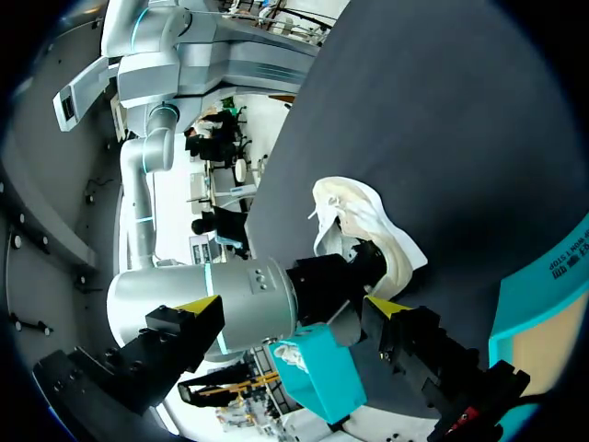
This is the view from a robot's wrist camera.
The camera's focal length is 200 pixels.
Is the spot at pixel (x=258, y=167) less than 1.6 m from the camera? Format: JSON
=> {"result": false}
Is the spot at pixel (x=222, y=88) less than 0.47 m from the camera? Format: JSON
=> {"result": false}
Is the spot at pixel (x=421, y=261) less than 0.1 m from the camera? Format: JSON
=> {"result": false}
